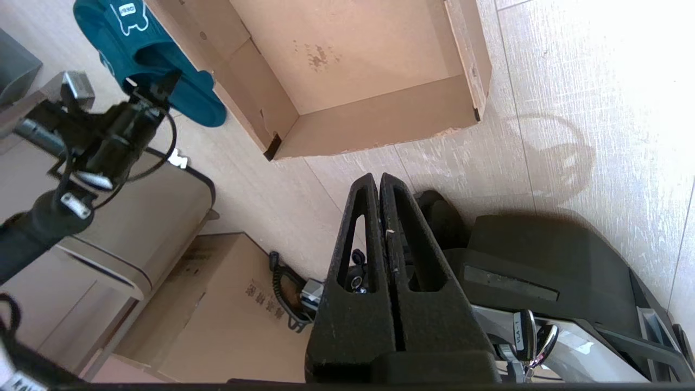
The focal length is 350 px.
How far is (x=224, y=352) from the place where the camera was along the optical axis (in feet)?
3.225

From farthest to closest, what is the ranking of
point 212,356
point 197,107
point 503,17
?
1. point 212,356
2. point 197,107
3. point 503,17

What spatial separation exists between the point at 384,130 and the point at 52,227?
480 mm

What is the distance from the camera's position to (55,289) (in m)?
1.021

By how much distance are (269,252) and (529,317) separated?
35.52 inches

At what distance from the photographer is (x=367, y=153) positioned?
66.0 cm

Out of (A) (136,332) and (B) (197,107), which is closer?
(B) (197,107)

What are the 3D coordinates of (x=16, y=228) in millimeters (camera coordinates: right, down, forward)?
(-461, 45, 475)

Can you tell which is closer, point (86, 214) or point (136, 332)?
point (86, 214)

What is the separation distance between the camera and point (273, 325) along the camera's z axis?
3.741ft

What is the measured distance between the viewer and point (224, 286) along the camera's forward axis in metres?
1.023

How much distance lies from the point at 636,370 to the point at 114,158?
30.30 inches

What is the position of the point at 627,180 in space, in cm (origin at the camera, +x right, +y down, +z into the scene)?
(40.5, -2.3, 50.4)

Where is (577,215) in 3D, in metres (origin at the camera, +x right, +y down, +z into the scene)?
(0.382, 0.032, 0.581)

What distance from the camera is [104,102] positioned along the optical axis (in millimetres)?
866

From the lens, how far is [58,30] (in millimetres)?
735

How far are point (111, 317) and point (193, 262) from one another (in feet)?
0.924

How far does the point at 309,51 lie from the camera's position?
54.9cm

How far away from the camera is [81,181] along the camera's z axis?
48.3 cm

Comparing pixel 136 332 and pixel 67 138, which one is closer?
pixel 67 138

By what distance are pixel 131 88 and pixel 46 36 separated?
0.391 m

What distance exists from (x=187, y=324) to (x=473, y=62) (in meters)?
0.915

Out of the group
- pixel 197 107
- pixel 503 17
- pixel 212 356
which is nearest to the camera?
pixel 503 17
